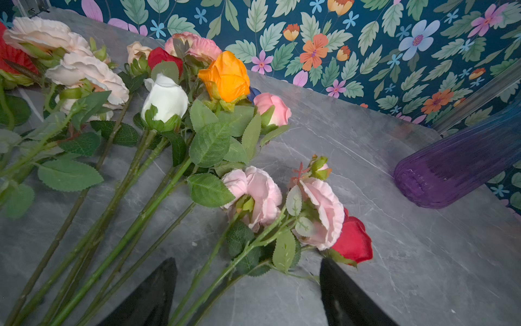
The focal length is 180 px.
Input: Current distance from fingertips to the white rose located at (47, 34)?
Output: 30.0 cm.
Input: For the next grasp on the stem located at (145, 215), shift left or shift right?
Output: Left.
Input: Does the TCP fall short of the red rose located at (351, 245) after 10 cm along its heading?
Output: No.
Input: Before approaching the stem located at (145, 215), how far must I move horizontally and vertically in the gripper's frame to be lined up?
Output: Left: 9.2 cm; down: 2.3 cm.
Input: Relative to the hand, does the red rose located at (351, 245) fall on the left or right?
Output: Right.
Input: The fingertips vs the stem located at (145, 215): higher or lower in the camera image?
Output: Lower.
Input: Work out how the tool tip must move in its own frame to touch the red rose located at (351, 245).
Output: Right: 11.9 cm; down: 8.2 cm; forward: 8.4 cm.
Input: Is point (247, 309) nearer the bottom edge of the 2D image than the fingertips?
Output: Yes.
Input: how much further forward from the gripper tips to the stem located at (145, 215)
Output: 6.7 cm.
